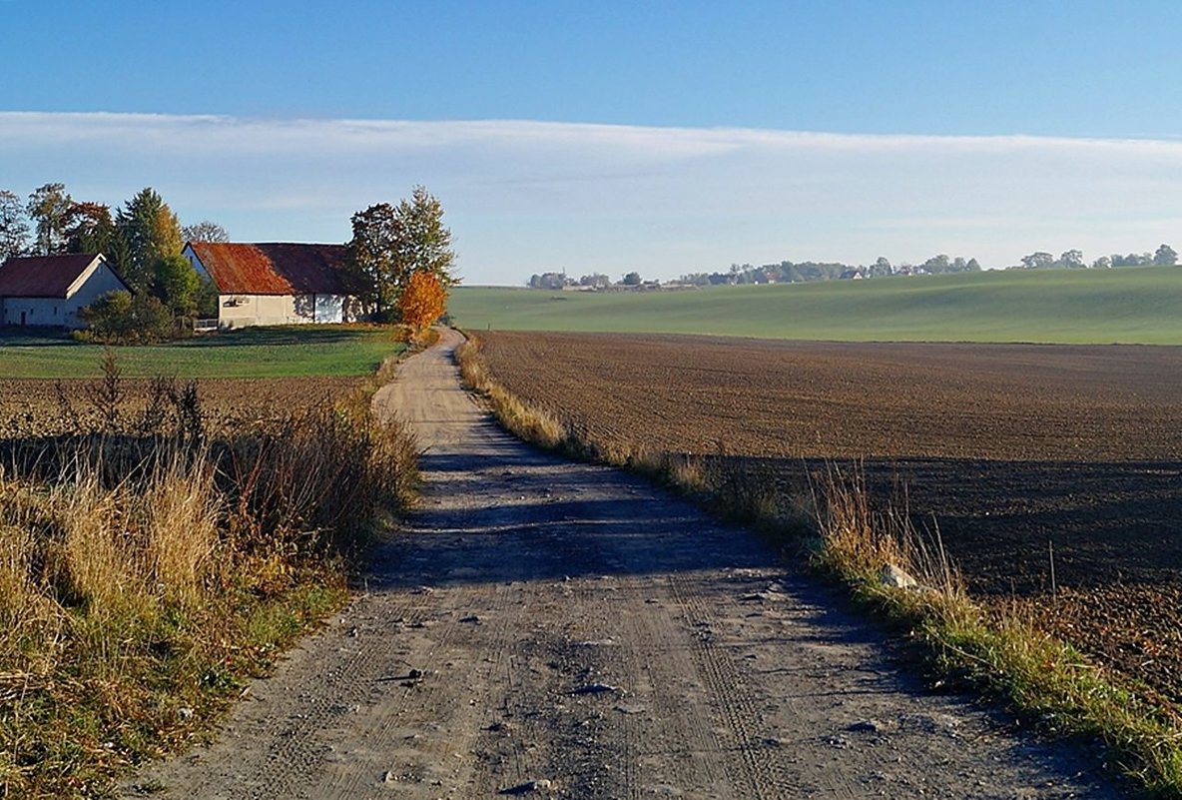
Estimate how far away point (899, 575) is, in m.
10.781
